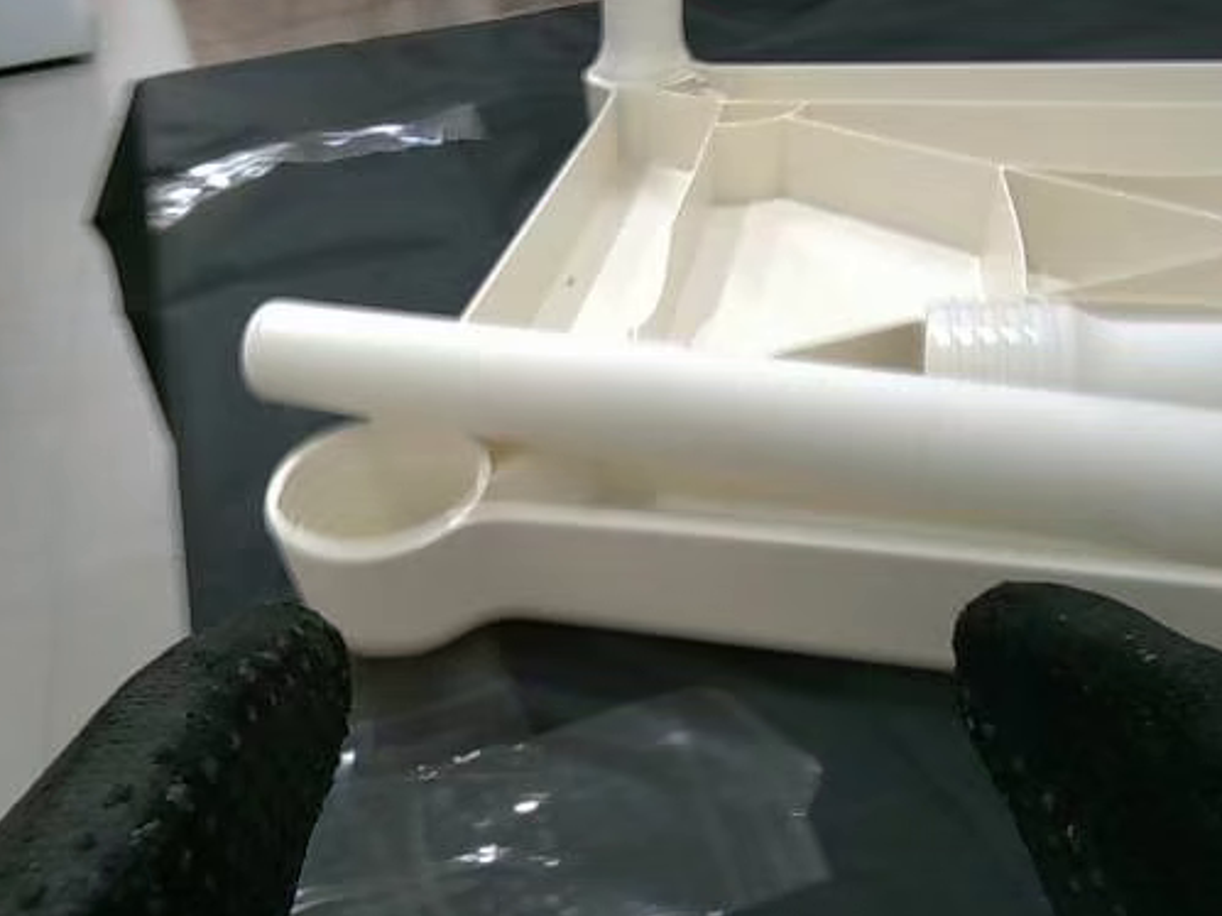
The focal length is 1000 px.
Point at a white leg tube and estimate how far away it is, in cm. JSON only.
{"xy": [640, 3], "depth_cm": 44.1}
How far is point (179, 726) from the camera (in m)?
0.072
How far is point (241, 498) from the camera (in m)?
0.277
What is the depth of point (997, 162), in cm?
36.1
